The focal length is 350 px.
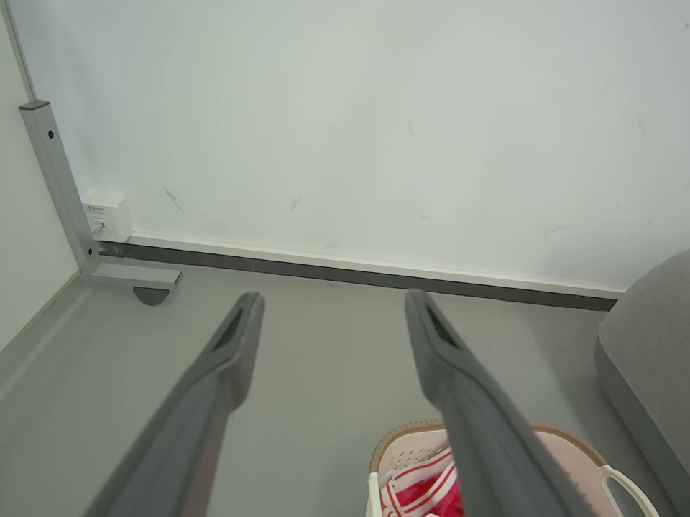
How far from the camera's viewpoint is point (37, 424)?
0.483m

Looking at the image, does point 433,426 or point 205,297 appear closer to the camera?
point 433,426

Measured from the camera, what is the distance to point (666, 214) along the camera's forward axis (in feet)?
2.516

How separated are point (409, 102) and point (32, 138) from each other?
0.618 m

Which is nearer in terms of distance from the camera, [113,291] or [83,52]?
[83,52]

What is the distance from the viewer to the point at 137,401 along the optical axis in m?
0.542

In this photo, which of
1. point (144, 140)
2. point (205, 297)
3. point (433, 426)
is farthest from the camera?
point (205, 297)

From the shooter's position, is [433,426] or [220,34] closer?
[433,426]

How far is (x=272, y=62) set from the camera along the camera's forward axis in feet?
1.997

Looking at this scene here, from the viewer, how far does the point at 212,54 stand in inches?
23.58

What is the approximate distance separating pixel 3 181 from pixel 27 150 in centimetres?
6.7

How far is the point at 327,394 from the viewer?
1.998ft

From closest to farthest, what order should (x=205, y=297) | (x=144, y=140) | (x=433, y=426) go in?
(x=433, y=426), (x=144, y=140), (x=205, y=297)

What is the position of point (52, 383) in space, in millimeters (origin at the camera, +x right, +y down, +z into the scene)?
(-491, 211, 540)

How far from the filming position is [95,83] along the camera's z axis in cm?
61.9

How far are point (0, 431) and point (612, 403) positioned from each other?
3.479 feet

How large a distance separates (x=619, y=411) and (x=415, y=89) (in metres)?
0.677

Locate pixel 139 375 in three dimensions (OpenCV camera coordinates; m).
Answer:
(-0.360, 0.205, 0.580)

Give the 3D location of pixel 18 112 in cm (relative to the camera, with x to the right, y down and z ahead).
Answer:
(-47.9, -21.6, 47.8)

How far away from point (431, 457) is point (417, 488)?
0.042 meters

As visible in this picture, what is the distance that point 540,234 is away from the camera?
2.621 feet

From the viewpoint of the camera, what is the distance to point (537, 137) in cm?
68.1

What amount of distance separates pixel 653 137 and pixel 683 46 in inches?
6.04
